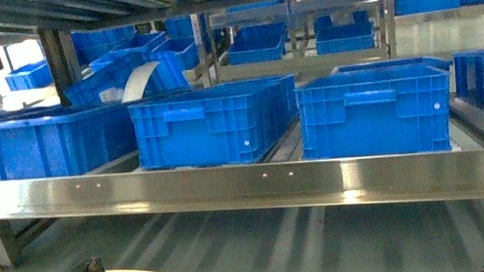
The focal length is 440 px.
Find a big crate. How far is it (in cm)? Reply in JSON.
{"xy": [64, 142], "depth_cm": 108.9}
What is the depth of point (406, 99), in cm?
90.9
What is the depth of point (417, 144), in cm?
93.7
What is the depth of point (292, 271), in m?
1.14
